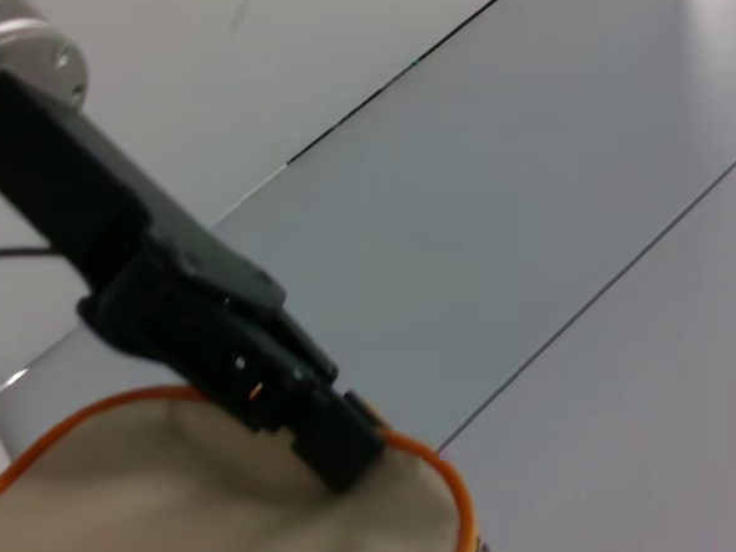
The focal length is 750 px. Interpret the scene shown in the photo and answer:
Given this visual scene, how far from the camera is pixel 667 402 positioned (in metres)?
0.53

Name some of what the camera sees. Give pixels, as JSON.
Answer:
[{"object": "bag", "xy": [210, 505]}]

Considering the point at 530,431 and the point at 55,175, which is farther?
the point at 530,431

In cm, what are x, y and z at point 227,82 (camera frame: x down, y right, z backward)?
(-19.8, -14.4, -77.5)

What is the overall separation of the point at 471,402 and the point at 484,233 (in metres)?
0.18

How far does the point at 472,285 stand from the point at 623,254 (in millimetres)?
126

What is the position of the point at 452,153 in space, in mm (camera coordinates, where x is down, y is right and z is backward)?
(-127, 87, -775)

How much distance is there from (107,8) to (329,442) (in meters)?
0.61

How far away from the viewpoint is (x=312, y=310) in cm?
69.2

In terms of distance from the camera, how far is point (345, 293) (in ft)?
2.27

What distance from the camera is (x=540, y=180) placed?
70.9 cm

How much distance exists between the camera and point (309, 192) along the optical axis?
80.7 cm

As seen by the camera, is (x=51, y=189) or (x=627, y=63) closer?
(x=51, y=189)

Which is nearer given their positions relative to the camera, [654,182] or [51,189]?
[51,189]

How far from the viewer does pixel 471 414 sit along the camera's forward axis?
0.57 meters

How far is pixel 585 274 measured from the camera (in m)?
0.62

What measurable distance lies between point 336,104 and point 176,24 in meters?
0.21

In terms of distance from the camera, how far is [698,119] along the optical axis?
2.278 ft
